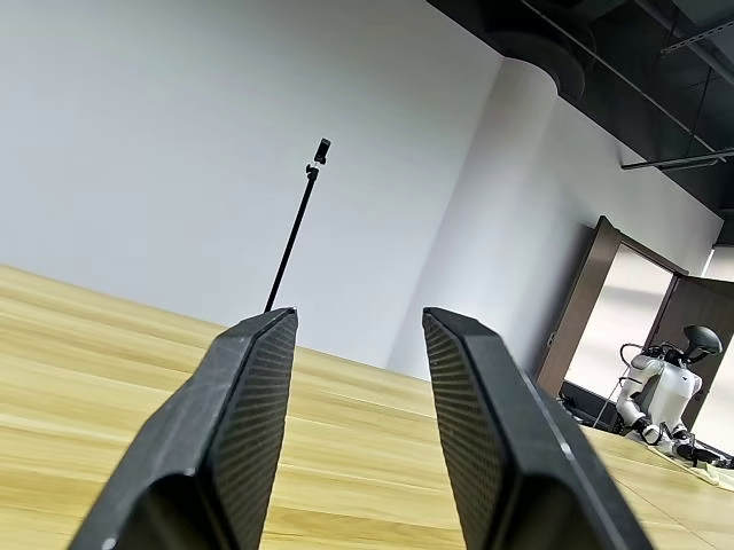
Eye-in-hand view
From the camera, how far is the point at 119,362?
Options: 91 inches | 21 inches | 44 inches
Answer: 21 inches
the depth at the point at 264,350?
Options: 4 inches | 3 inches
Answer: 3 inches
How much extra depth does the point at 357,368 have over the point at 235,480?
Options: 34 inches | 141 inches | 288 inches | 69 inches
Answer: 34 inches
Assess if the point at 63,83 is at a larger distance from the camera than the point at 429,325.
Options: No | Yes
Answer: Yes
